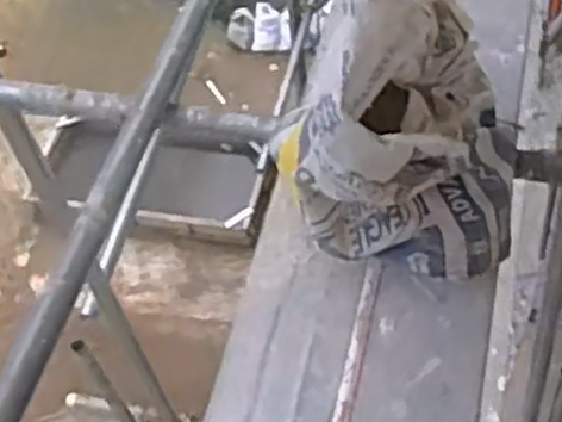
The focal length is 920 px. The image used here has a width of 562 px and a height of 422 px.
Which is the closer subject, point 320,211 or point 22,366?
point 320,211

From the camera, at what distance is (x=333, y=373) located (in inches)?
43.94

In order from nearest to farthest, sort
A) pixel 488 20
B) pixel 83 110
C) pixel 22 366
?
pixel 22 366
pixel 488 20
pixel 83 110

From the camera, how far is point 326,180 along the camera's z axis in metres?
0.953

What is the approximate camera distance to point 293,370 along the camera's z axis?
112.9 centimetres

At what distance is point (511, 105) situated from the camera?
1.360 metres

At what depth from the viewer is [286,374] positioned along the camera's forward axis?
112.8 centimetres

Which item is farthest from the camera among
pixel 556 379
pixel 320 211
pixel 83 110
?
pixel 556 379

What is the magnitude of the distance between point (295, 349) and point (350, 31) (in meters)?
0.424

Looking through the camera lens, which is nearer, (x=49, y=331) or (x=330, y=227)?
(x=330, y=227)

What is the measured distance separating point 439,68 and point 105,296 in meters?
1.367

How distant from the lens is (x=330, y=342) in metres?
1.138

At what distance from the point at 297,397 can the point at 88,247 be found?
14.01 inches

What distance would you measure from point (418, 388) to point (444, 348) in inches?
2.36

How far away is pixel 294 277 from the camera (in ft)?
3.953

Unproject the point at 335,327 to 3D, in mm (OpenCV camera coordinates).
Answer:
(69, 143, 1149)

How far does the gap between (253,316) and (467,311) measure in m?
0.267

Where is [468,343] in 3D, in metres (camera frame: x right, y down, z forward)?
(0.229, 0.162, 1.112)

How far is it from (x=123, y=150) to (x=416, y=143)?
1.830 feet

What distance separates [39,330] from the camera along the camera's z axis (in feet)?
4.018

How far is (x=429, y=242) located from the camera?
3.595 feet

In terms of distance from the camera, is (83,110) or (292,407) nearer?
(292,407)

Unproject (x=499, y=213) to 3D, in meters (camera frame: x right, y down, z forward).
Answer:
(0.273, 0.005, 1.125)
